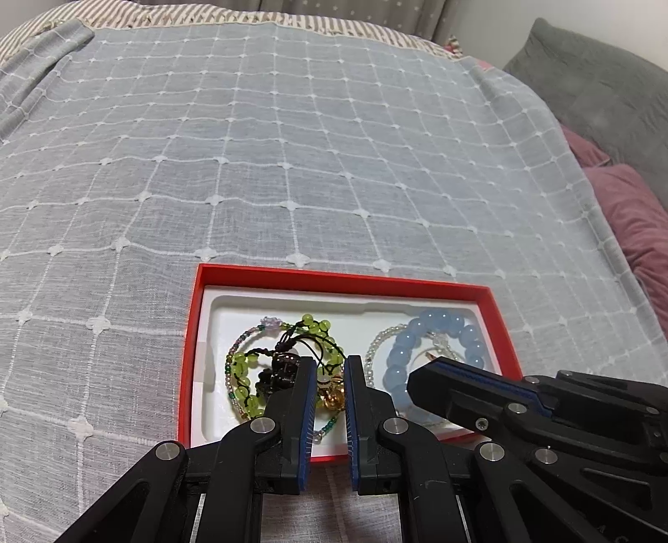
Operator: Estimate the distance between the camera and the surface at (177, 200). Use inches. Answer in a sentence.
Robot: The range from the camera to the surface at (177, 200) is 7.4 in.
Operator: Give the depth of the surface at (339, 515) relative to the camera. Use inches. Answer in a sentence.
Robot: The surface at (339, 515) appears at a camera distance of 3.9 in.
Operator: Please tell me the depth of the surface at (361, 212) as seen from the camera. Use inches. Answer in a sentence.
Robot: Looking through the camera, the surface at (361, 212) is about 8.9 in away.
Operator: What depth does the camera see the surface at (256, 109) at? Use inches. Answer in a sentence.
Robot: The range from the camera to the surface at (256, 109) is 12.2 in.
Operator: Estimate how far from the lens the surface at (544, 114) is. Use inches. Answer in a sentence.
Robot: Along the camera's viewing axis, the surface at (544, 114) is 16.1 in out.
